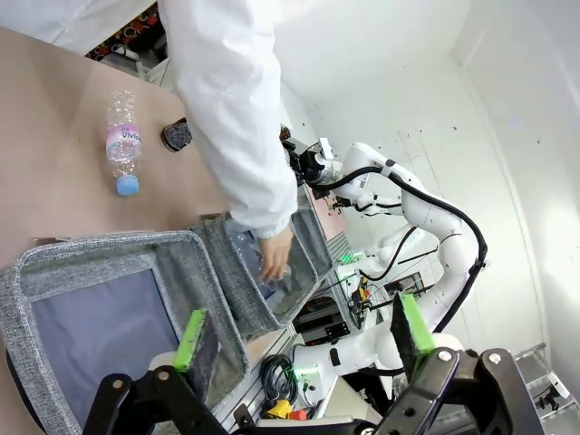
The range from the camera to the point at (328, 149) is 0.97 m.
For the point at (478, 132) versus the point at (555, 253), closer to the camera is the point at (555, 253).
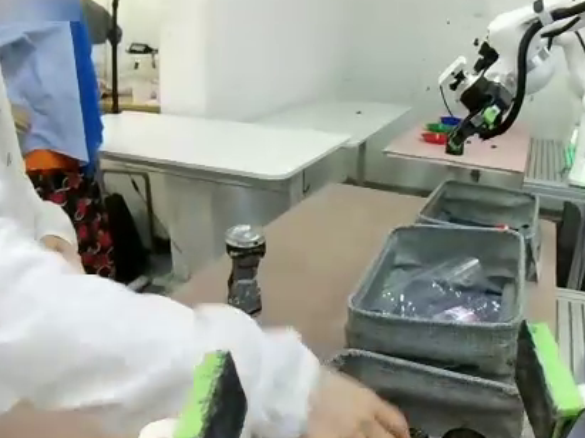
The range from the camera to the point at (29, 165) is 1.40 m.
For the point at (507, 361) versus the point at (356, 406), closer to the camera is the point at (356, 406).
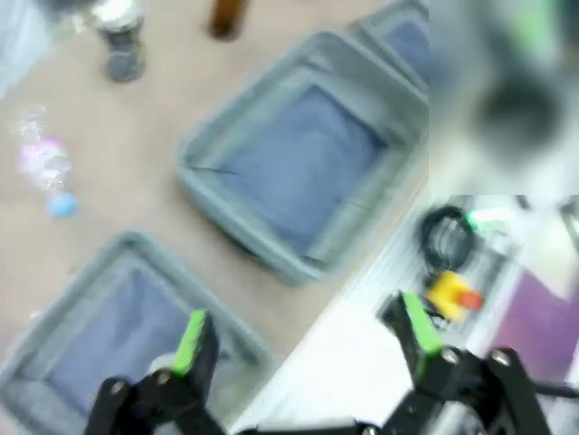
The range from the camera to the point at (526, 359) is 0.60 m.
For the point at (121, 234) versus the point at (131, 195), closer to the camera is the point at (121, 234).
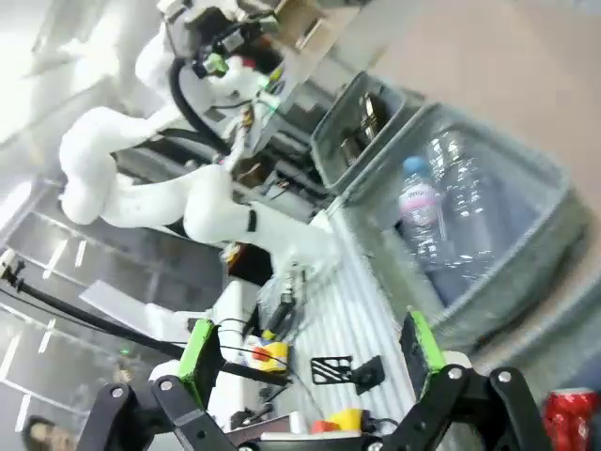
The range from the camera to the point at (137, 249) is 3.56 m.
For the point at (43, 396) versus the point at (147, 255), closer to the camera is the point at (43, 396).
